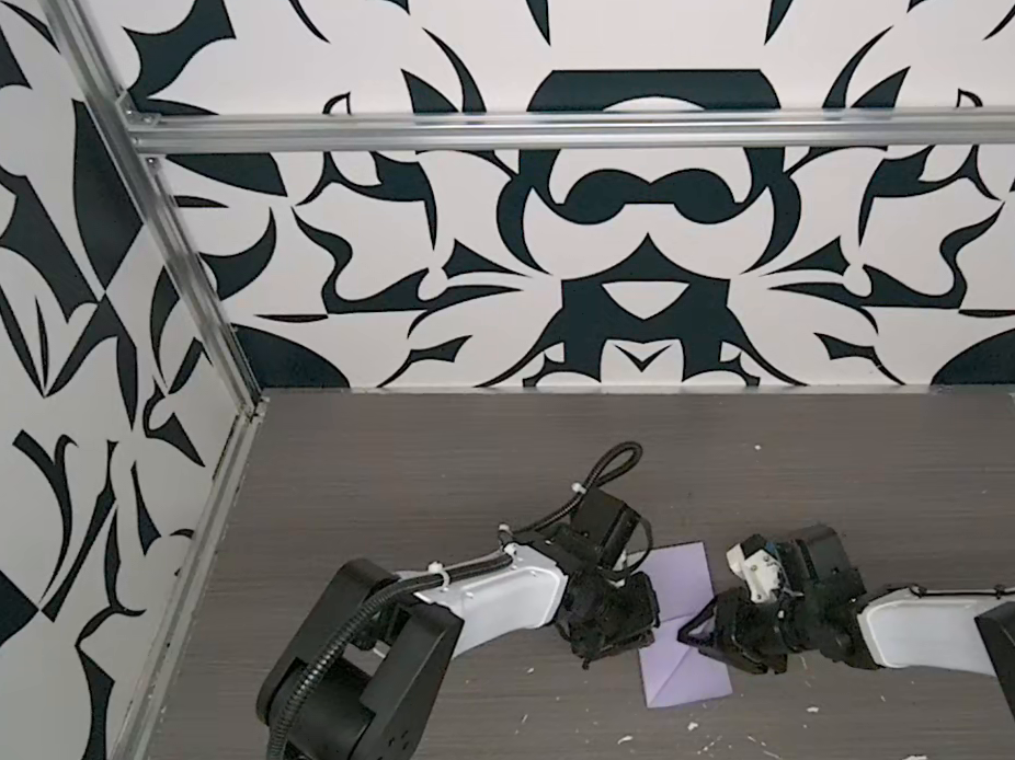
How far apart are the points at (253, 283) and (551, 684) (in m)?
0.68
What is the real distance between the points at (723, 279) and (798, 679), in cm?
54.7
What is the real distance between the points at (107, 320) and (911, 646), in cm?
92.2
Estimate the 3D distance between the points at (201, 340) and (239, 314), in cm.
6.4
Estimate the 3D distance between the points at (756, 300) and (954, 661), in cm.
66.9
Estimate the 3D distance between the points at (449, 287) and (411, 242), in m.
0.08
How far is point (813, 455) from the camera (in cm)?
121.6
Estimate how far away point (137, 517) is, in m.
1.01
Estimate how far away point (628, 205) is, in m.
1.06
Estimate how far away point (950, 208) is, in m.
1.07
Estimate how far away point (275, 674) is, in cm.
53.5
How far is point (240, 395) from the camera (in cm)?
125.5
